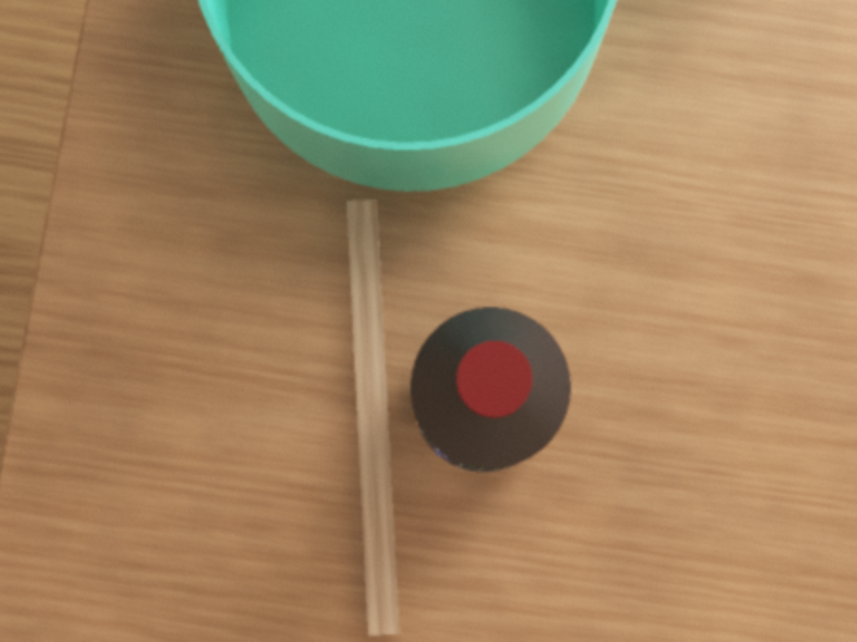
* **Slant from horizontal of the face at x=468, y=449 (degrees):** 63
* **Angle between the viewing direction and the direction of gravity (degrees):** 5
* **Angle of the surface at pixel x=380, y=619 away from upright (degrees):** 90
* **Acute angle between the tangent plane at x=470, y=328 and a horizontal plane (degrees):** 63
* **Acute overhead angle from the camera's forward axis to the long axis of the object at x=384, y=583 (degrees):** 0
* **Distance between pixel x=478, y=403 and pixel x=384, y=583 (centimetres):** 22
